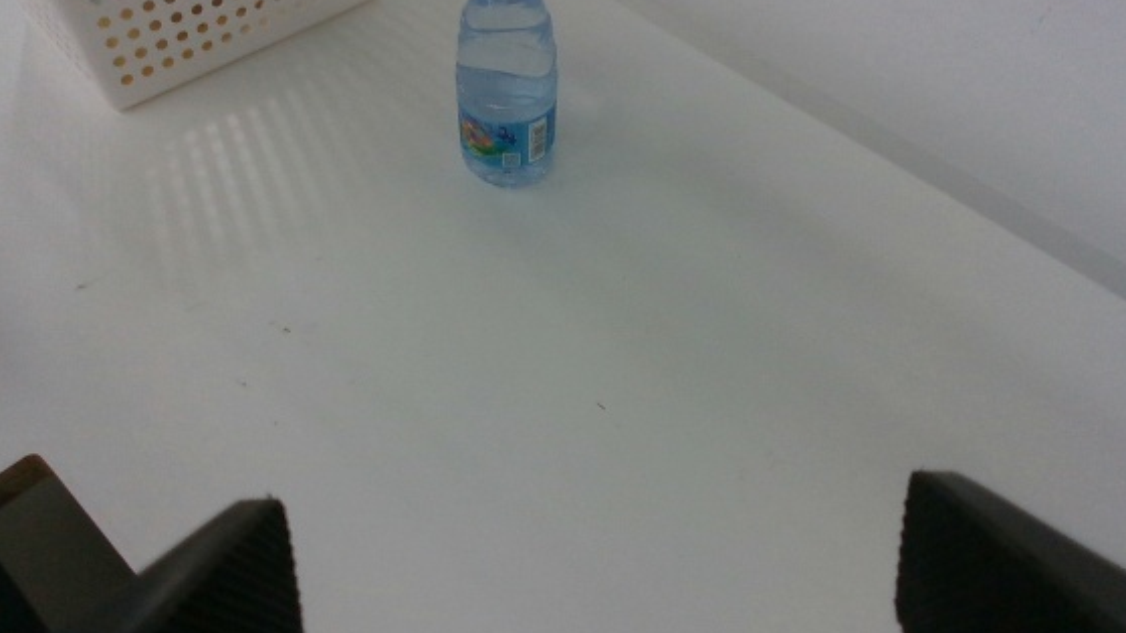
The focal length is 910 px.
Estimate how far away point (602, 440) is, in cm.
50.8
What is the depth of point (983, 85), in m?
0.66
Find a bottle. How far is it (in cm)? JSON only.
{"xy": [505, 39], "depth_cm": 53.7}
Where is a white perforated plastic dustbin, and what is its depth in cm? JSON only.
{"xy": [150, 25], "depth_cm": 62.0}
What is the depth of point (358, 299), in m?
0.55
